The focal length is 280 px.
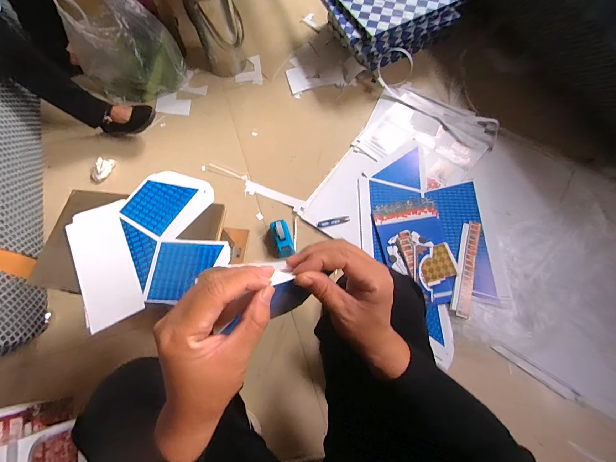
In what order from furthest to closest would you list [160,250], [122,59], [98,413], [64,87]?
[122,59] > [64,87] > [160,250] > [98,413]

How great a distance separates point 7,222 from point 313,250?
880mm

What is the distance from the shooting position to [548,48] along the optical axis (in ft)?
3.400

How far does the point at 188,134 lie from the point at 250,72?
1.219ft

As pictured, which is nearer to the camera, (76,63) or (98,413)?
(98,413)

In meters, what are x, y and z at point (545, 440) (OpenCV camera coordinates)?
(0.623, 0.549, 0.741)

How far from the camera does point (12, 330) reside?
636mm

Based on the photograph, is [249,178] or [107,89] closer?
[249,178]

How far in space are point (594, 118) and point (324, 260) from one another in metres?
1.217

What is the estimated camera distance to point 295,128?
107.2 centimetres

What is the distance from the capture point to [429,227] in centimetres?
88.7

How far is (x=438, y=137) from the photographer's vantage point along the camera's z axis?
1046 millimetres

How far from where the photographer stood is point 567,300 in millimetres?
798

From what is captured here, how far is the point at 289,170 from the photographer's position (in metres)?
1.014

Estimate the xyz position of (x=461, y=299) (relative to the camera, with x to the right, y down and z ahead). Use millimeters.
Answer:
(436, 195, 805)

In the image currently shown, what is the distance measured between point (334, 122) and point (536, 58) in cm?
82.3

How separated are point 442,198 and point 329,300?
0.804 meters

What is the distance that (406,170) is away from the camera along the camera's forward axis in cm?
97.5

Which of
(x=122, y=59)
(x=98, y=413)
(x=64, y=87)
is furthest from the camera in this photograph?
(x=122, y=59)

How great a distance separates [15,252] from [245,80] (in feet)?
3.037

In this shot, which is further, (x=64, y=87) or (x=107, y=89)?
(x=107, y=89)

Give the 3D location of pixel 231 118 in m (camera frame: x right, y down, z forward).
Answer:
(-0.288, -0.426, 1.069)

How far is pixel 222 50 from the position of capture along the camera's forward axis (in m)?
1.103
